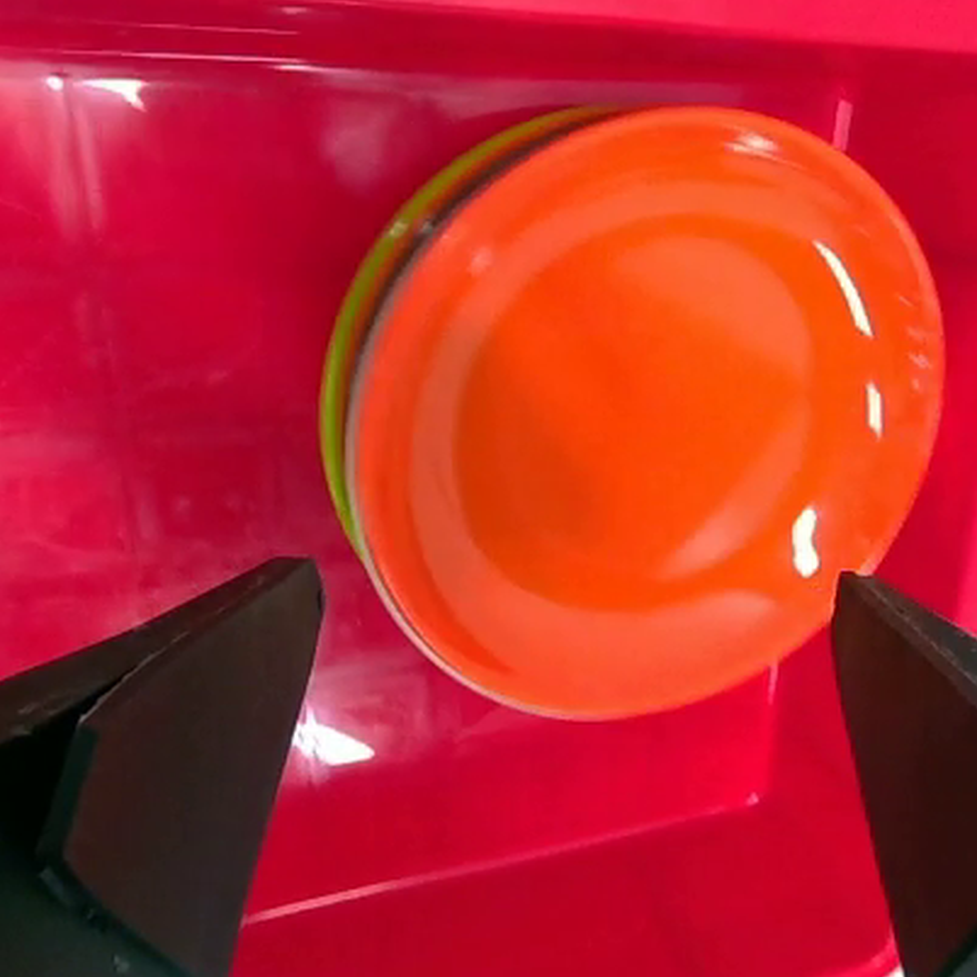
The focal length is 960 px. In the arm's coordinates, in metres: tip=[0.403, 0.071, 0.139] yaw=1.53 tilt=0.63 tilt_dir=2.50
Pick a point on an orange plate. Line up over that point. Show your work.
Orange plate: pixel (647, 387)
Going straight down, the gripper lands at: (461, 450)
Error right in the image ≈ 0.046 m
Error up in the image ≈ 0.009 m
Image right, in the arm's axes = (cos(yaw), sin(yaw)) = (cos(1.53), sin(1.53)) = (0.041, 0.999)
Image up, in the arm's axes = (-sin(yaw), cos(yaw)) = (-0.999, 0.041)
Move = error right × image right + error up × image up = 0.046 × (0.041, 0.999) + 0.009 × (-0.999, 0.041) = (-0.007, 0.046) m
New position = tip + move = (0.403, 0.071) + (-0.007, 0.046) = (0.396, 0.117) m
Length of the move = √((-0.007)² + 0.046²) = 0.047 m
Lined up already (within 0.02 m)? 0.047 ≥ 0.02, so no
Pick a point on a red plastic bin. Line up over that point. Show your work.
Red plastic bin: pixel (130, 125)
Going straight down, the gripper lands at: (461, 450)
Error right in the image ≈ -0.059 m
Error up in the image ≈ 0.067 m
Image right, in the arm's axes = (cos(yaw), sin(yaw)) = (cos(1.53), sin(1.53)) = (0.041, 0.999)
Image up, in the arm's axes = (-sin(yaw), cos(yaw)) = (-0.999, 0.041)
Move = error right × image right + error up × image up = -0.059 × (0.041, 0.999) + 0.067 × (-0.999, 0.041) = (-0.069, -0.056) m
New position = tip + move = (0.403, 0.071) + (-0.069, -0.056) = (0.334, 0.015) m
Length of the move = √((-0.069)² + (-0.056)²) = 0.089 m
Lined up already (within 0.02 m)? 0.089 ≥ 0.02, so no
